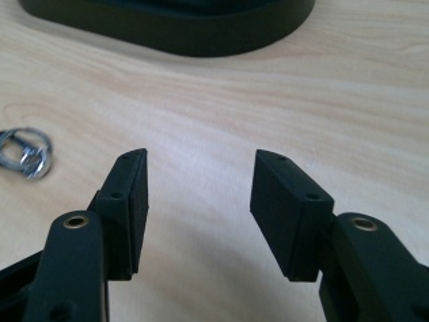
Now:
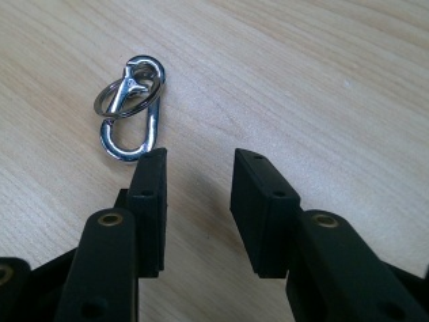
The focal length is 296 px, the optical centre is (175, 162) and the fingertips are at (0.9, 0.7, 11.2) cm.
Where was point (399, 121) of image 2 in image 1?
[363, 190]
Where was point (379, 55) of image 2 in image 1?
[332, 137]
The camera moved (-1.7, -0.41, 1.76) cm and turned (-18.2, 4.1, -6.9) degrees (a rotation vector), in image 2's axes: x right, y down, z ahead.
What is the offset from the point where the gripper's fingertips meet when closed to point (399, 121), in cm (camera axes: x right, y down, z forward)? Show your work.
Match in image 1: (363, 190)
Lens distortion: small
Without the rotation = (363, 190) rotated by (18.2, -4.1, 6.9) degrees = (337, 117)
Parallax in x = 337 - 399 = -62 px
Pixels from centre = 337 - 175 = 162 px
Depth = (focal length × move right - pixels from centre × move ahead) / parallax = (296 × (-1.7) - 162 × 1.76) / (-62) = (-503.2 - 285.12) / (-62) = -788.32 / (-62) = 12.7 cm
Right of the camera = (x - centre x) × depth / focal length = (399 - 175) × 12.7 / 296 = 9.6 cm
Down from the camera = (y - centre y) × depth / focal length = (121 - 162) × 12.7 / 296 = -1.8 cm
From the fingertips = (right, down, depth) - fingertips = (9.6, -1.8, 12.7) - (0.9, 0.7, 11.2) = (8.7, -2.5, 1.5) cm
Would closing now pinch that exact spot? no
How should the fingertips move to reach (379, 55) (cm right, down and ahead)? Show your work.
Match in image 1: (332, 137)
Lens distortion: small
Without the rotation = (332, 137) rotated by (18.2, -4.1, 6.9) degrees = (323, 59)
Parallax in x = 323 - 379 = -56 px
Pixels from centre = 323 - 175 = 148 px
Depth = (focal length × move right - pixels from centre × move ahead) / parallax = (296 × (-1.7) - 148 × 1.76) / (-56) = (-503.2 - 260.48) / (-56) = -763.68 / (-56) = 13.6 cm
Right of the camera ≈ 9.5 cm
Down from the camera ≈ -5.0 cm
From the fingertips = (right, down, depth) - fingertips = (9.5, -5.0, 13.6) - (0.9, 0.7, 11.2) = (8.6, -5.7, 2.4) cm
Would closing now pinch that exact spot? no
